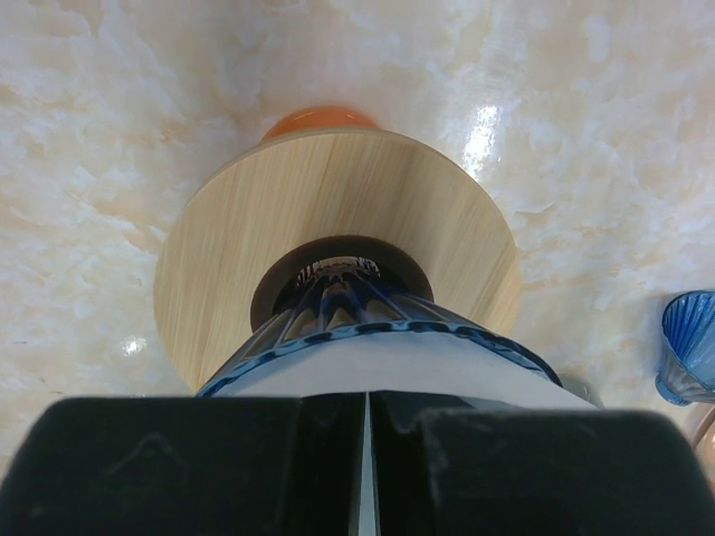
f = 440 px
The estimated depth of pixel (218, 154) from the camera is 9.9 inches.
The distance from pixel (230, 154) to pixel (218, 154) is 0.3 inches.
The distance of pixel (158, 298) from pixel (133, 168) is about 6.0 inches.
Between pixel (378, 329) and pixel (692, 264), the distance is 13.8 inches.
Of pixel (133, 168) and pixel (158, 298), nearest the camera position is pixel (158, 298).
Of pixel (692, 264) and pixel (378, 329), the one farther from the camera is pixel (692, 264).
